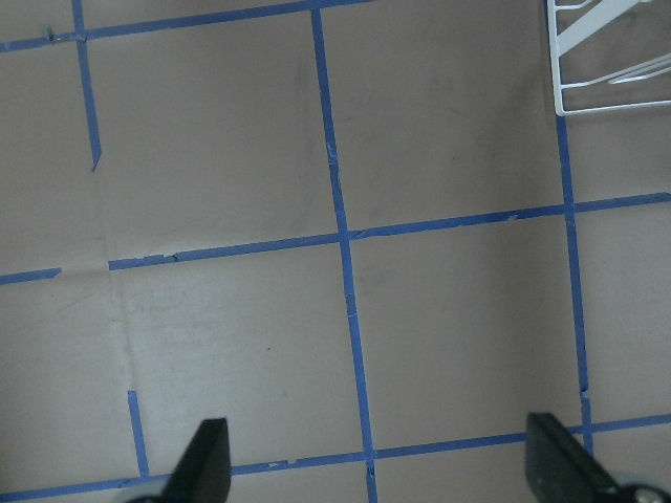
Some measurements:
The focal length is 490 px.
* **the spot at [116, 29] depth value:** 19.8 inches
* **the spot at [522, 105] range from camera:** 19.9 inches
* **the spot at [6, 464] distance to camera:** 21.1 inches
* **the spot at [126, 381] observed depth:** 20.8 inches
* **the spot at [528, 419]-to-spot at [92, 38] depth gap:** 14.2 inches
